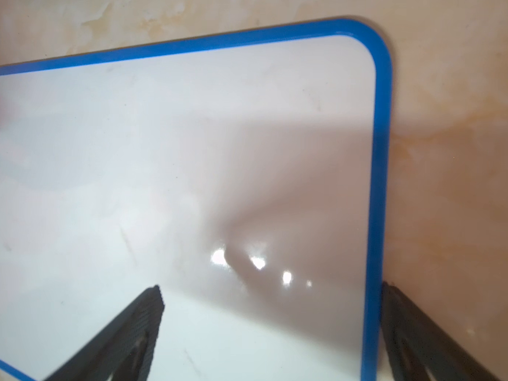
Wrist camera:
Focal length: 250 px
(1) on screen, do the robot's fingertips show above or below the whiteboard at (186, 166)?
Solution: below
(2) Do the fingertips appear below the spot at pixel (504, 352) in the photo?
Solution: no
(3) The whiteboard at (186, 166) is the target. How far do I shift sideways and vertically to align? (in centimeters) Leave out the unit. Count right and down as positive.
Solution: [-4.2, -3.1]
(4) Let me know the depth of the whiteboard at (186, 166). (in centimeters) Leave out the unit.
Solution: 12.8
